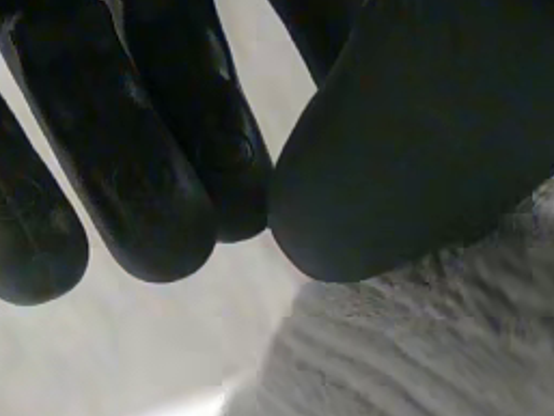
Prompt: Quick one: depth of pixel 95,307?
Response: Maybe 65.7cm.

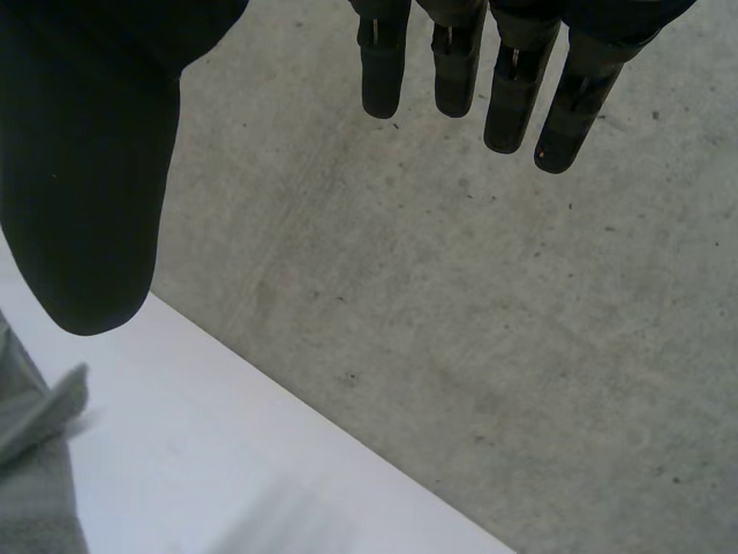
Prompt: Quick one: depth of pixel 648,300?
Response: Maybe 58.5cm.

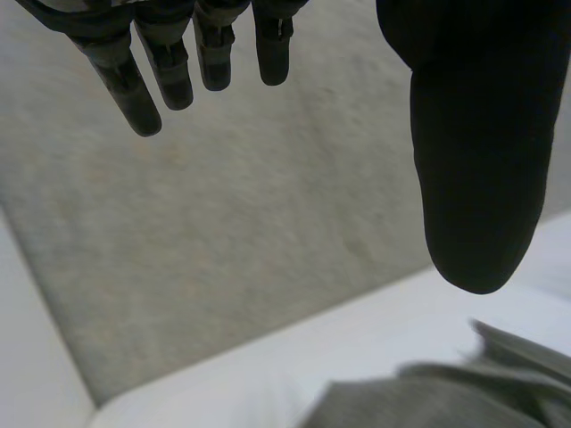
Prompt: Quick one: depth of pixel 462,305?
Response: Maybe 61.8cm.

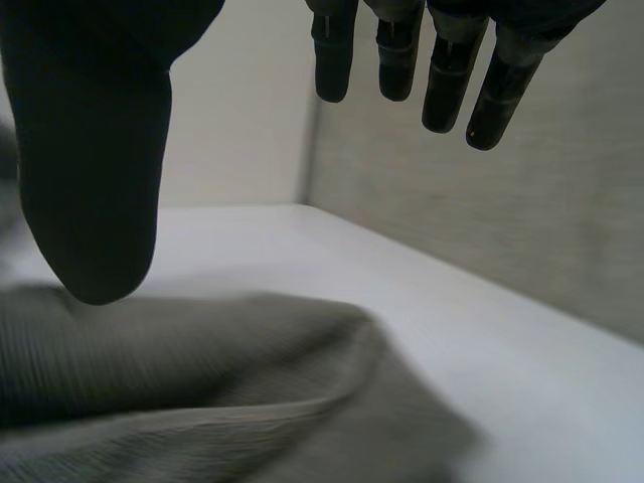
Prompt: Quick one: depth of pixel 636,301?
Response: Maybe 45.9cm.

